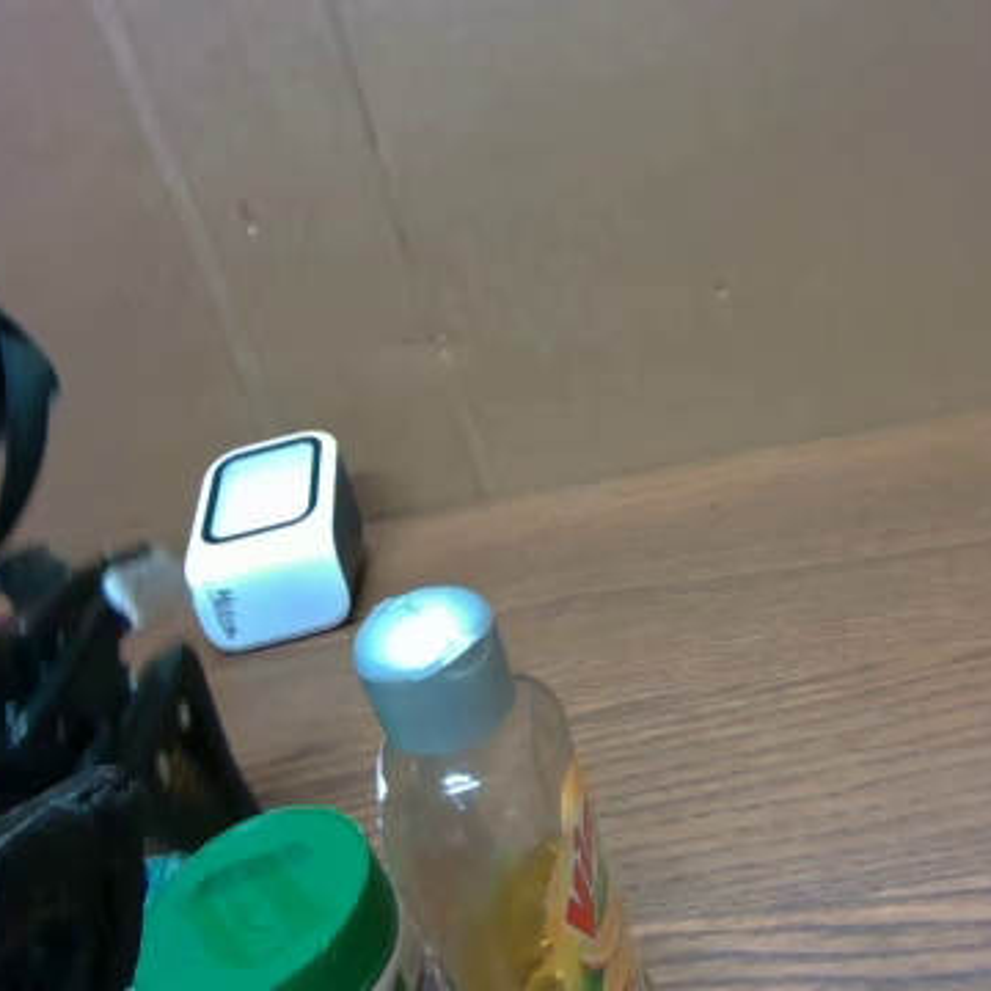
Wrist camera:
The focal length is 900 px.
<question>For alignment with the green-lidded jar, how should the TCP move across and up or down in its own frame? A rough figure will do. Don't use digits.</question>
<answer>Left nine centimetres, down thirteen centimetres</answer>
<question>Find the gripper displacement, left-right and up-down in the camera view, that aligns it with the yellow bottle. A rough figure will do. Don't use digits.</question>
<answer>Left three centimetres, down seven centimetres</answer>
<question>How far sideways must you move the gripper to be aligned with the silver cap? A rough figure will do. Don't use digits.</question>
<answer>Left four centimetres</answer>
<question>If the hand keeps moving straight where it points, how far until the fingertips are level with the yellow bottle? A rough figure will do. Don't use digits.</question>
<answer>Seven centimetres</answer>
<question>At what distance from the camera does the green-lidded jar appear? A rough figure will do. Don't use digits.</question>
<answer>Twenty-three centimetres</answer>
